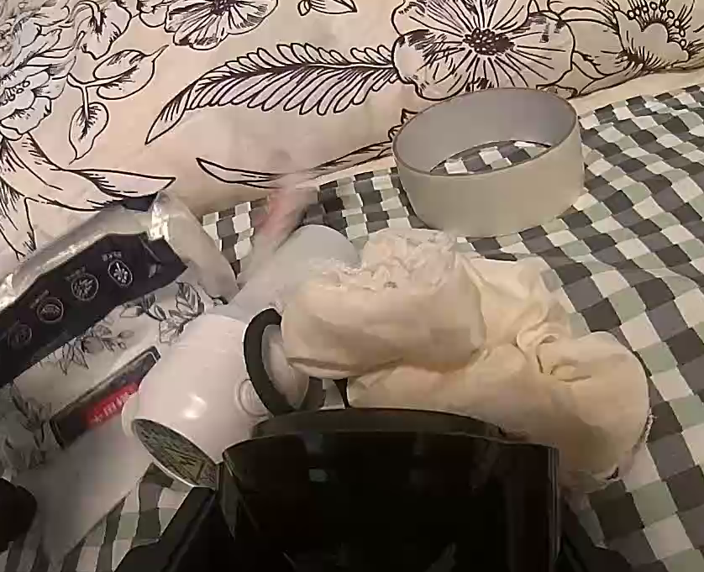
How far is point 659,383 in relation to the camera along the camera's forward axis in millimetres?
116

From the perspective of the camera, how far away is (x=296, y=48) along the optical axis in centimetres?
25.8

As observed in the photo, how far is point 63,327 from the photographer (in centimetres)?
16.1

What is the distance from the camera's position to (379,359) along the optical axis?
111 mm

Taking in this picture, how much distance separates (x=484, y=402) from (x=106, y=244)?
0.425ft

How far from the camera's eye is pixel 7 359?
152 millimetres

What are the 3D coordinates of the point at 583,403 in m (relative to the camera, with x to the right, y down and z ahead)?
(0.051, 0.025, 0.103)

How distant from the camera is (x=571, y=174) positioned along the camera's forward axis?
0.187m

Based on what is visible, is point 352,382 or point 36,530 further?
point 36,530

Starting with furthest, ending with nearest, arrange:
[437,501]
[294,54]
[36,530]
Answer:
[294,54]
[36,530]
[437,501]

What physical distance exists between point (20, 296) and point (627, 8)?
33.5 centimetres

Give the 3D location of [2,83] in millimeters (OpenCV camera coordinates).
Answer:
(-256, -160, 300)

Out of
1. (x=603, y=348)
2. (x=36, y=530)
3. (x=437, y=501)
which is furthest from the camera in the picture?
(x=36, y=530)

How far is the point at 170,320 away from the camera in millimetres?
185

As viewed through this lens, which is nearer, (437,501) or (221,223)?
(437,501)

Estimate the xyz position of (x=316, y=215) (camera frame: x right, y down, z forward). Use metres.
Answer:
(-0.017, -0.034, 0.246)

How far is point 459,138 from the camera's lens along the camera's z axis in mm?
246

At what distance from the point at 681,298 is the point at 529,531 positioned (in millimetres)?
98

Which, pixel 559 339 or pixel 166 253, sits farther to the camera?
pixel 166 253

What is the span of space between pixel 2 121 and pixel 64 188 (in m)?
0.096

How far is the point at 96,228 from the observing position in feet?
0.528

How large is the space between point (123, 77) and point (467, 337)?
25.8 centimetres

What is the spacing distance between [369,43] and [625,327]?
0.200 metres
